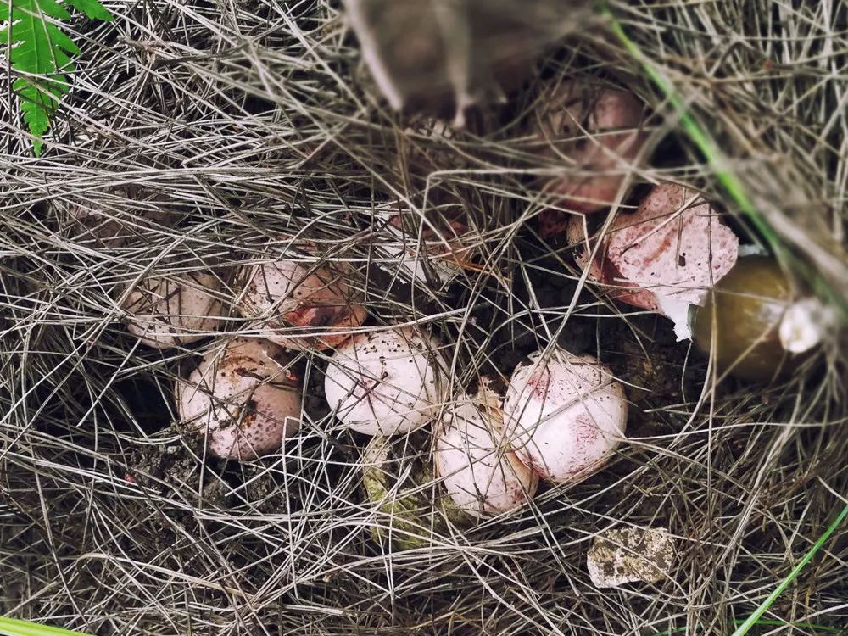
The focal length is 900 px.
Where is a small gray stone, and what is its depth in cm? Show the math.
Position in the image: (630, 556)
Opposite edges: (586, 564), (673, 548)
Size in the image = √((673 - 586)² + (564 - 548)²) = 88 px
Real size ≈ 3.2 cm
Depth = focal length · real size / size in the image = 900 · 3.2 / 88 = 32.7 cm
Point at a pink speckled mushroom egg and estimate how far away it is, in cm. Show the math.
Position in the image: (589, 143)
Opposite edges: (560, 228), (596, 84)
Size in the image = √((596 - 560)² + (228 - 84)²) = 148 px
Real size ≈ 4.5 cm
Depth = focal length · real size / size in the image = 900 · 4.5 / 148 = 27.4 cm
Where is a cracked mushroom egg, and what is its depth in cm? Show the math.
Position in the image: (661, 253)
Opposite edges: (577, 261), (738, 246)
Size in the image = √((738 - 577)² + (261 - 246)²) = 162 px
Real size ≈ 5.2 cm
Depth = focal length · real size / size in the image = 900 · 5.2 / 162 = 28.9 cm
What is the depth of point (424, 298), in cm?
32.4
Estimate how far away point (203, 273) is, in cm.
33.2
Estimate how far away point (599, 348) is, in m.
0.32
